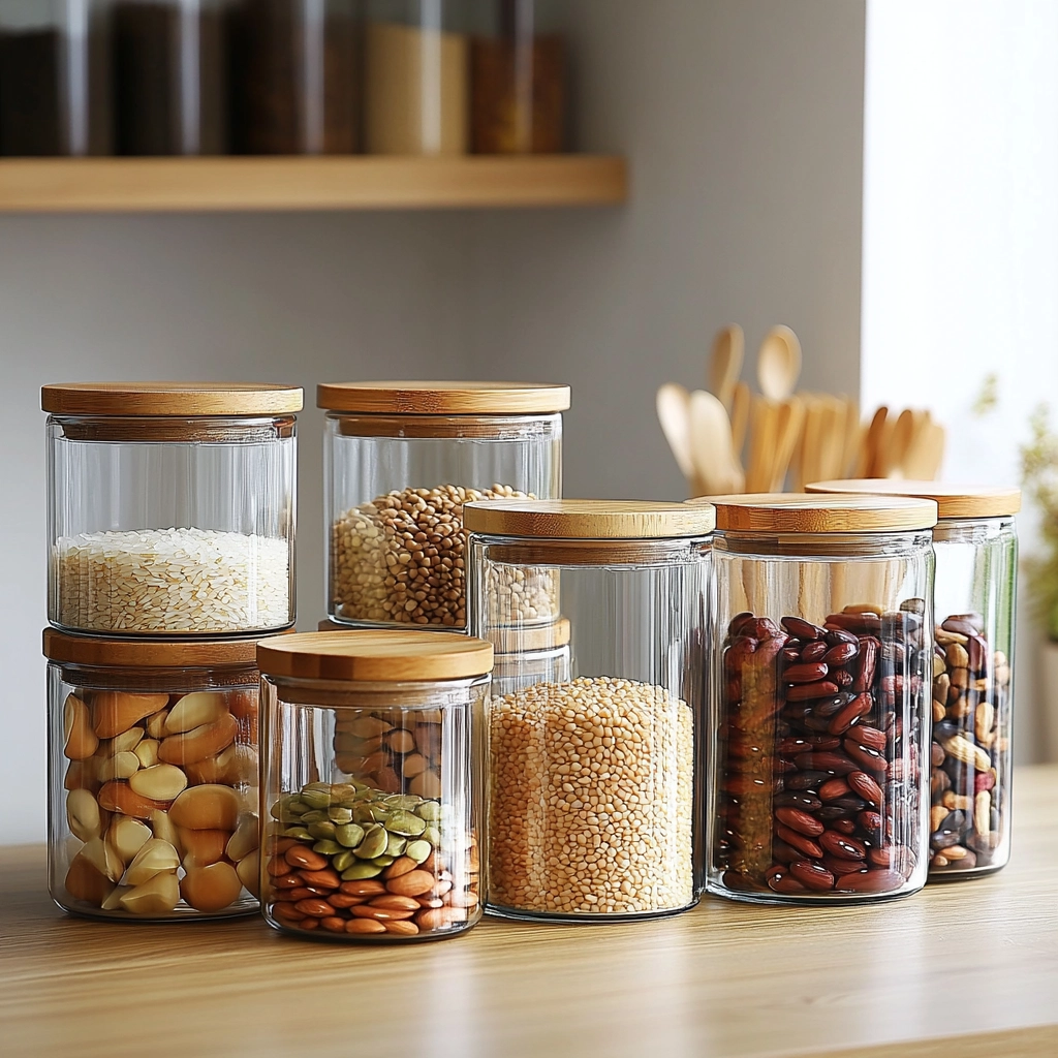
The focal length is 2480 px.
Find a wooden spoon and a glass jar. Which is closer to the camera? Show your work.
Wooden spoon: at (725, 363), depth ≈ 147.8 cm
Glass jar: at (598, 718), depth ≈ 102.5 cm
Comparison: 102.5 < 147.8
Answer: glass jar
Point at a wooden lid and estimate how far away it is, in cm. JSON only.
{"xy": [172, 399], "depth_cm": 103.8}
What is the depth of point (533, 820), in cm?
103.2
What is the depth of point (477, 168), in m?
1.642
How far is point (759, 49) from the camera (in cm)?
154.7
